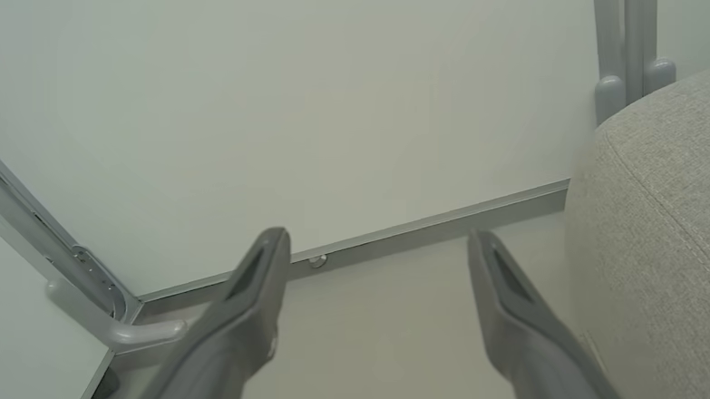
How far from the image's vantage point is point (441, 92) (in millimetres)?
640

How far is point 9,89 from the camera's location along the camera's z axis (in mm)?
664

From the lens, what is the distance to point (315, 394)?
666 mm

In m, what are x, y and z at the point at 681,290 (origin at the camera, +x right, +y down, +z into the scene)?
(0.195, 0.055, 0.258)

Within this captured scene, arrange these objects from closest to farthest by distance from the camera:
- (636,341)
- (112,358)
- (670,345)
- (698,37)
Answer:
1. (670,345)
2. (636,341)
3. (698,37)
4. (112,358)

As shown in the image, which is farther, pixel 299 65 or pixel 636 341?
pixel 299 65

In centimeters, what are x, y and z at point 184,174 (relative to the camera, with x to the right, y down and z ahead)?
(-28.2, -4.1, 74.2)

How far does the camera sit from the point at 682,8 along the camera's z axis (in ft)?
1.832

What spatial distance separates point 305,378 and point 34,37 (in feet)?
2.078

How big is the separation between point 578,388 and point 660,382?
277 millimetres

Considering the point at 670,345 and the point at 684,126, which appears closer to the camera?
the point at 670,345

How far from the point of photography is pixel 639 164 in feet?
1.073

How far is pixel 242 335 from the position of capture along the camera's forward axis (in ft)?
0.268

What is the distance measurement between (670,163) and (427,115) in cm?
38.8

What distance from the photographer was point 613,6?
0.565 metres

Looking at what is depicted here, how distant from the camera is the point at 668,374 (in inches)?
10.38

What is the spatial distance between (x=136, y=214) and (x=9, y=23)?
0.341 meters

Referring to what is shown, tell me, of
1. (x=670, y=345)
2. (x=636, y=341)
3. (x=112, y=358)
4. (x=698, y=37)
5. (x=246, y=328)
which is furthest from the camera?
(x=112, y=358)

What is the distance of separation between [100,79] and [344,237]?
1.495 ft

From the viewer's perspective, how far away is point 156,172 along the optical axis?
0.742 m

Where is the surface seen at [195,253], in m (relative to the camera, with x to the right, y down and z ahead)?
(-0.301, 0.102, 0.844)

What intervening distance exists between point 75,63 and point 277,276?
695mm
